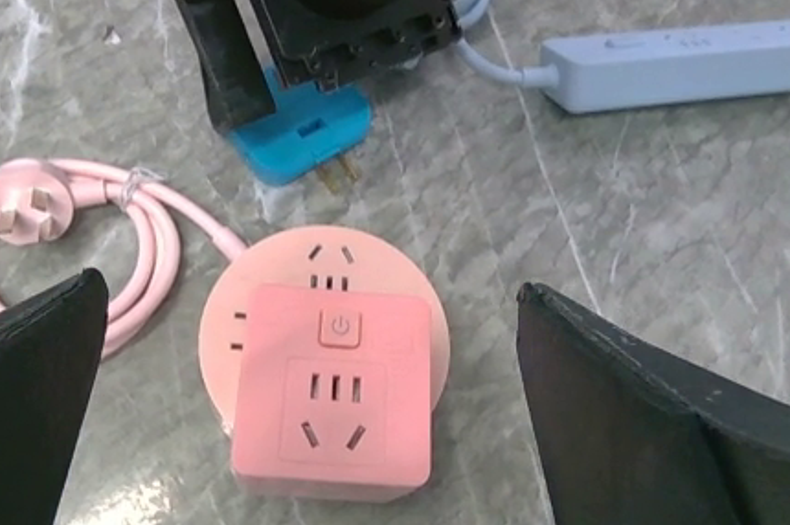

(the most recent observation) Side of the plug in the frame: left.
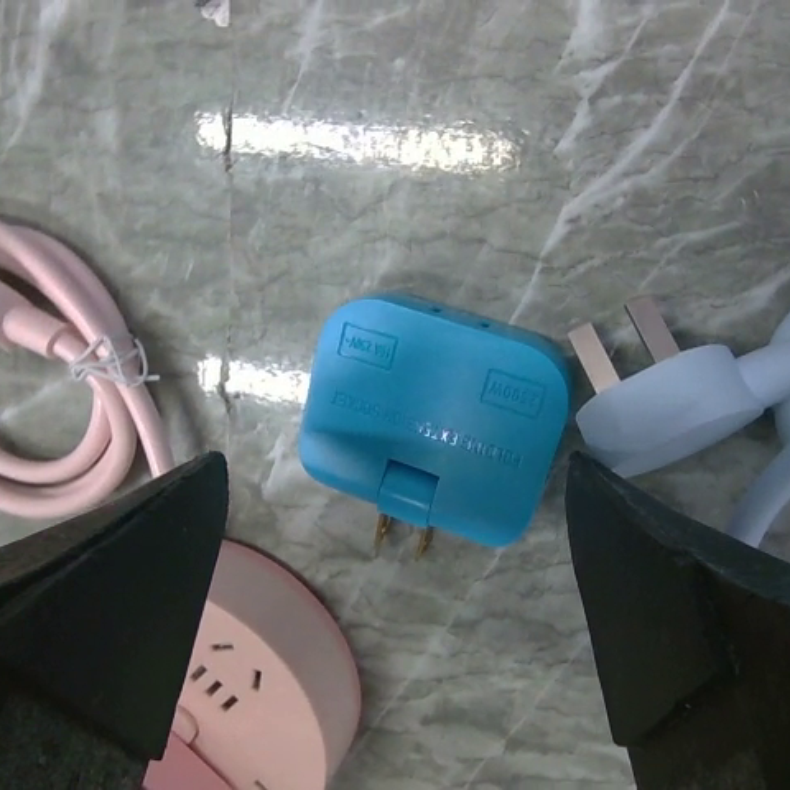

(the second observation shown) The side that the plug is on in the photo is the right.
